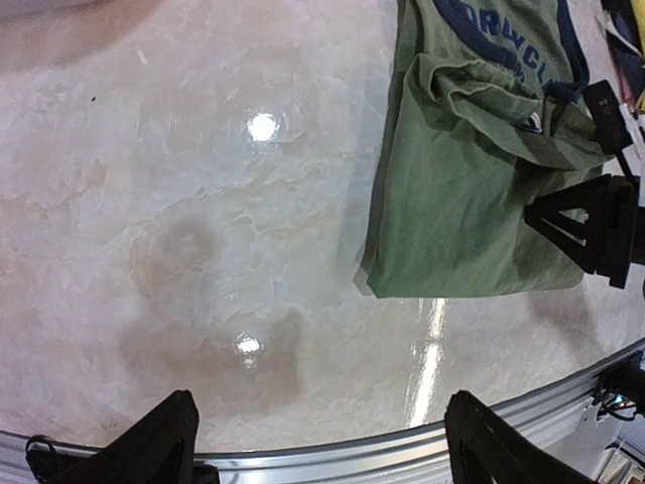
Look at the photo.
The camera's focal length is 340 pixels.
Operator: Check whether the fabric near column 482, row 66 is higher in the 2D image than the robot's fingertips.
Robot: Yes.
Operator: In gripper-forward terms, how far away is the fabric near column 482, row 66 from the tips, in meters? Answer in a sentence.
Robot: Looking down the gripper's axis, the fingertips are behind the fabric near column 482, row 66 by 0.184 meters.
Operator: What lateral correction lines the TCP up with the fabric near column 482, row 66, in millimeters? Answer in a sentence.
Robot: Lining my fingers up with the fabric near column 482, row 66 takes a sideways move of 118 millimeters right.
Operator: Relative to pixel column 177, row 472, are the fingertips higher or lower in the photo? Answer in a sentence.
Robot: In the photo, the fingertips appear higher than pixel column 177, row 472.
